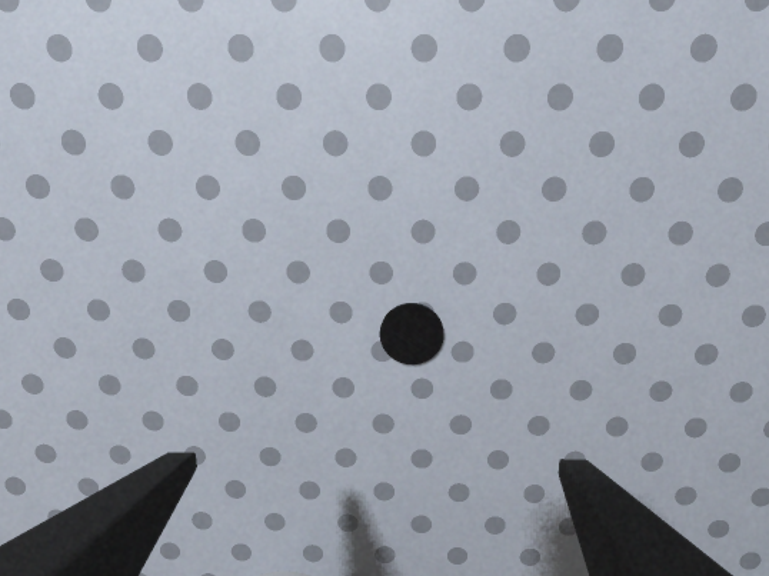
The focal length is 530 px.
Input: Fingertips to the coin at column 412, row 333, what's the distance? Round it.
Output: 4 in
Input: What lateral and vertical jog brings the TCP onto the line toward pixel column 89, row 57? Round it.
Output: 4 in to the left; 4 in up
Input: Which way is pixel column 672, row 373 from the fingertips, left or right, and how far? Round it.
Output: 4 in to the right
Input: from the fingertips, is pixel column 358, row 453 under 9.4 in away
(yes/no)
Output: yes
